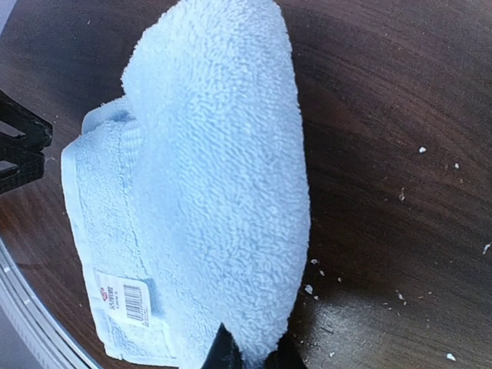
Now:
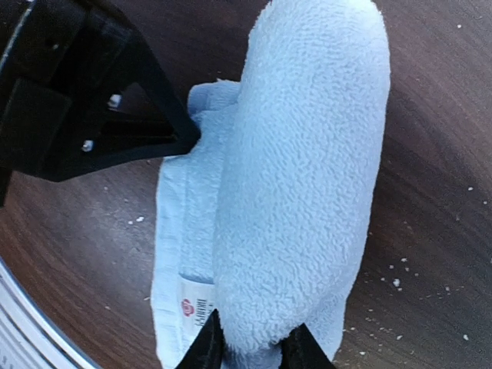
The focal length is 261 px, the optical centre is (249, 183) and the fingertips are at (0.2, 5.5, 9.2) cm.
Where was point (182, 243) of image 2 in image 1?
[88, 245]
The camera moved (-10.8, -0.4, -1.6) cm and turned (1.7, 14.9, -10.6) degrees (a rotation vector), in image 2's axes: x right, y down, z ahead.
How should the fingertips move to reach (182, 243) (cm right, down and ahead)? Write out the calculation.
Same point in image 1: (88, 245)
Lens distortion: too large to triangulate
Estimated depth ≈ 13.1 cm
Right of the camera ≈ -3.5 cm
Down from the camera ≈ 3.2 cm
From the fingertips = (right, down, depth) - fingertips = (-3.5, 3.2, 13.1) - (0.2, 5.5, 9.2) = (-3.7, -2.3, 3.9) cm
Would closing now pinch that exact spot? no
